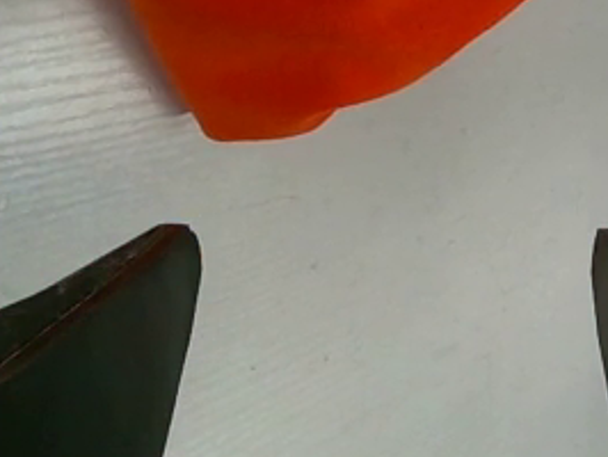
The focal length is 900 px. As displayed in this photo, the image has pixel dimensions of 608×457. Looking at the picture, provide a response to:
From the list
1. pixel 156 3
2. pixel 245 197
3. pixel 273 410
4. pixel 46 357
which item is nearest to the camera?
pixel 46 357

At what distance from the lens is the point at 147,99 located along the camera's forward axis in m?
0.213

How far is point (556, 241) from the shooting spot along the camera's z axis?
33.9 centimetres

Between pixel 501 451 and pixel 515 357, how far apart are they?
0.146ft

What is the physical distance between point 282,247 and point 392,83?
7.3 centimetres

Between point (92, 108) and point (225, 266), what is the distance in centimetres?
6.0

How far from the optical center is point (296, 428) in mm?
286

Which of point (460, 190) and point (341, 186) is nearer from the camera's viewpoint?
point (341, 186)

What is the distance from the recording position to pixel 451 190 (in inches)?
11.44

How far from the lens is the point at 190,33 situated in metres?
0.188

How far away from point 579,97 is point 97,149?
0.598 ft

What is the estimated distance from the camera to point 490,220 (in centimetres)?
30.8

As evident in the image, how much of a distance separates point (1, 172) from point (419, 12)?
95mm

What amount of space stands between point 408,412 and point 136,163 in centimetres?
15.0

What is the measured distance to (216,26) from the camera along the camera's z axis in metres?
0.185

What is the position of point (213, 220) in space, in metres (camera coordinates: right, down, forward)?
(-0.023, -0.002, 0.238)

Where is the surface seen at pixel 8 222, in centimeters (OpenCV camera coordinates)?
(-6.3, -0.2, 20.5)

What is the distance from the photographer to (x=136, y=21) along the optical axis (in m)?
0.204

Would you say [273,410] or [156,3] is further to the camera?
[273,410]

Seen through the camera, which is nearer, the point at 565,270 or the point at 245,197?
the point at 245,197

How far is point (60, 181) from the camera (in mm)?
209

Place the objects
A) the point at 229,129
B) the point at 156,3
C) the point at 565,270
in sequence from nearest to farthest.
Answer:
the point at 156,3
the point at 229,129
the point at 565,270

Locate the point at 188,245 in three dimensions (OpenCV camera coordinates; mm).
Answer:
(-19, 3, 153)
